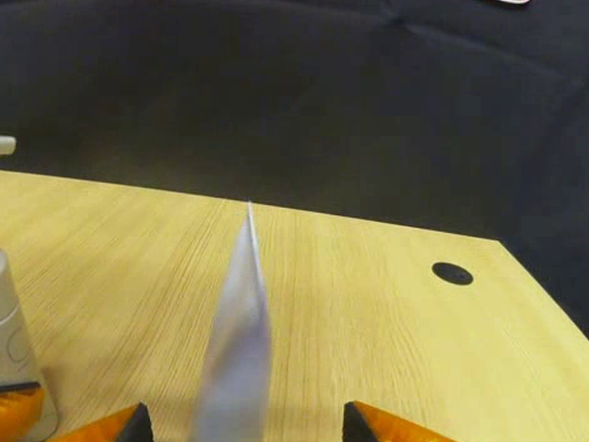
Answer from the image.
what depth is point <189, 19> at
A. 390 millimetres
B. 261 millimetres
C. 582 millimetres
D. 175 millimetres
A
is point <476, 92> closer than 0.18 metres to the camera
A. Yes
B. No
B
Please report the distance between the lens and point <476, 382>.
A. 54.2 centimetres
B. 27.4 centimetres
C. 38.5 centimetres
B
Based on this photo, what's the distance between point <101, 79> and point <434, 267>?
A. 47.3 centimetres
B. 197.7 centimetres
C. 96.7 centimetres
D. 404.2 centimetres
A
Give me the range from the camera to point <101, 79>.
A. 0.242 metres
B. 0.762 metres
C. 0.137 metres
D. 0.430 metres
D
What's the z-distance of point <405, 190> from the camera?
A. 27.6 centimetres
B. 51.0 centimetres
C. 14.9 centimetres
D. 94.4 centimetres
B
